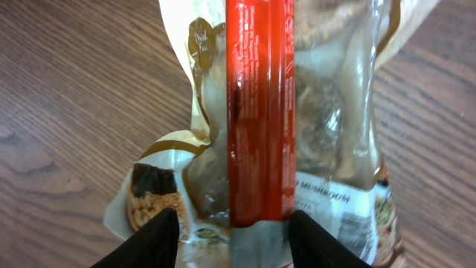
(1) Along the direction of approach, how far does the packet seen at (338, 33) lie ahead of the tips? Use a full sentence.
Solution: Moving straight along its axis, the tool tip reaches the level of the packet seen at (338, 33) after 0.035 metres.
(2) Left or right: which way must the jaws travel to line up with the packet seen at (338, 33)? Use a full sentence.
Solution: In the photo, the packet seen at (338, 33) is found to the right of the gripper.
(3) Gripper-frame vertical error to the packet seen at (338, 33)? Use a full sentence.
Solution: The gripper's vertical error to the packet seen at (338, 33), expressed in its own frame, is 0.068 metres up.
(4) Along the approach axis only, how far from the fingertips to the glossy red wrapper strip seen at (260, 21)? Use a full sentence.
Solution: Along where the gripper points, the separation between its tips and the glossy red wrapper strip seen at (260, 21) is 0.022 metres.
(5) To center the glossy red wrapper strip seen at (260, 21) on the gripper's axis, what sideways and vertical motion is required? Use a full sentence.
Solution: The in-plane displacement from the gripper axis to the glossy red wrapper strip seen at (260, 21) amounts to 0.009 metres to the right and 0.071 metres up.
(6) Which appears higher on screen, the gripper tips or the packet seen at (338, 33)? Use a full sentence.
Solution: The packet seen at (338, 33) is higher in the shot.
